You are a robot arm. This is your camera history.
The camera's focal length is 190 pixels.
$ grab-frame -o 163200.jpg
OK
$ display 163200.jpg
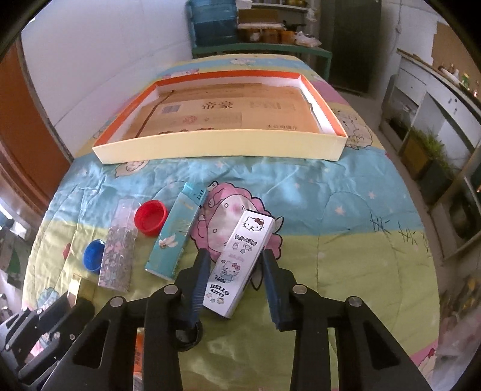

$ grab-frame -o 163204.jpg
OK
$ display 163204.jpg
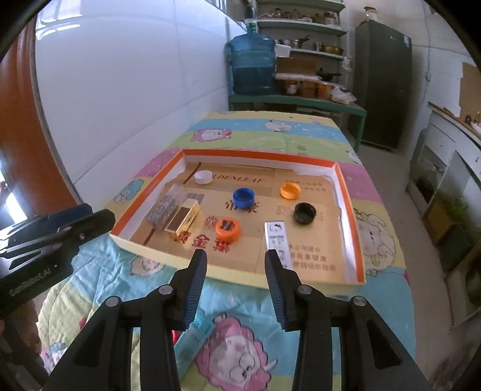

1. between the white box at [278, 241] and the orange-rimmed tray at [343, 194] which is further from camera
The farther one is the orange-rimmed tray.
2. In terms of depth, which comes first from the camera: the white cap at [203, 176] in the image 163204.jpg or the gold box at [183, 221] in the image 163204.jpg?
Going with the gold box.
